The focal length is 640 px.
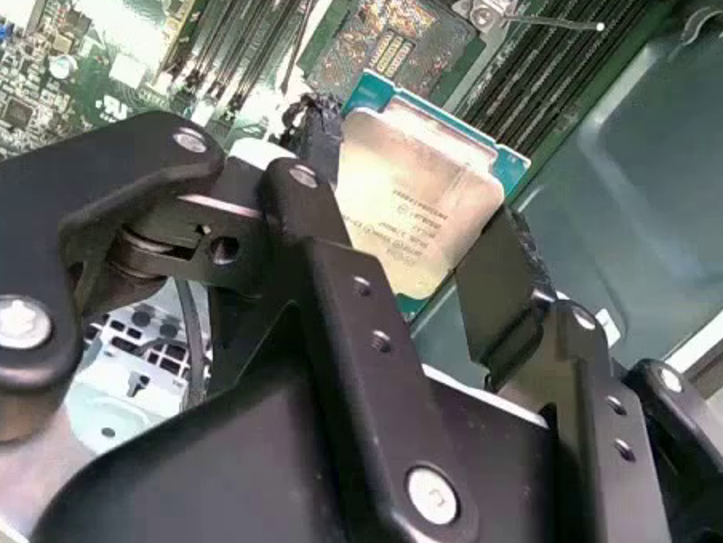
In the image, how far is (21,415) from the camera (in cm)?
6.2

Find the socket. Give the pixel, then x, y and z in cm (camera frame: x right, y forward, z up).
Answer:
(397, 29), at (1.5, 25.0, 9.8)

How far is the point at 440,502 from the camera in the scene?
65 millimetres

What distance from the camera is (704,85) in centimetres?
22.9

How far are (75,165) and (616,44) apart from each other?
0.235 meters

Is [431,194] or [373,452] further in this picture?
[431,194]

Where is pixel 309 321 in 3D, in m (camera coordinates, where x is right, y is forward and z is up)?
(-0.007, 0.084, -0.006)

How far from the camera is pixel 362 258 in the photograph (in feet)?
0.308

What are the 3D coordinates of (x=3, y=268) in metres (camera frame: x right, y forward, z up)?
(-0.038, 0.067, 0.000)

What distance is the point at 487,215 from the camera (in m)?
0.155

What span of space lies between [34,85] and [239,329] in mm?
219

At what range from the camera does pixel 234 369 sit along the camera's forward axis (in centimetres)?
10.1

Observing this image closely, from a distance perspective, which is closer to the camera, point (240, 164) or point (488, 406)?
point (488, 406)

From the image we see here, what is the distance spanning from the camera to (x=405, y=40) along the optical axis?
25.3 centimetres

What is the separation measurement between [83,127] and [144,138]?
0.202 m

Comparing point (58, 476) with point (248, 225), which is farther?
point (248, 225)

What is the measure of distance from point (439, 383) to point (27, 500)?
52mm

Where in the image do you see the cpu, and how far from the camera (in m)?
(421, 191), 0.151 m

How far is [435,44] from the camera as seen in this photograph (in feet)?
0.832
